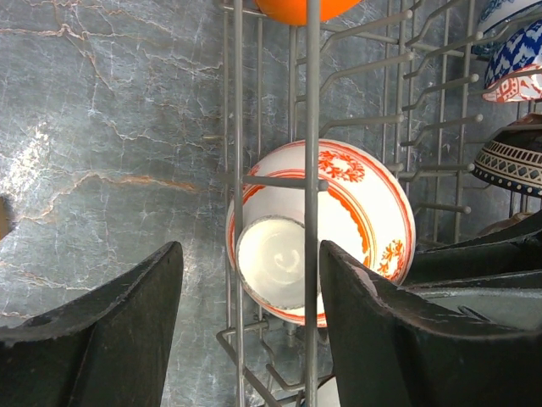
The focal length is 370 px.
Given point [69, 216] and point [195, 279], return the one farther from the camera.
point [195, 279]
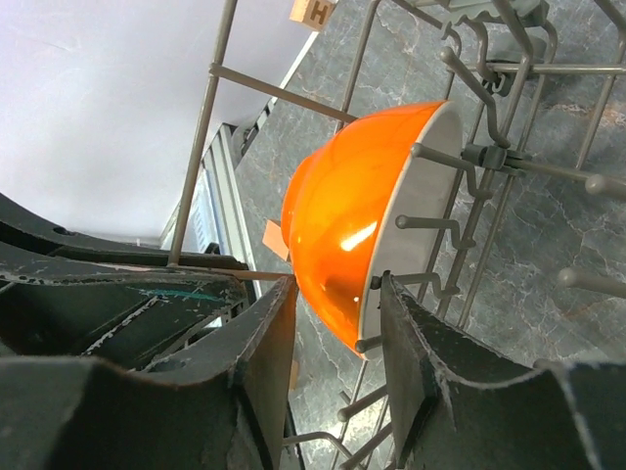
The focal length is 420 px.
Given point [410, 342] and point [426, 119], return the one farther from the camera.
point [426, 119]
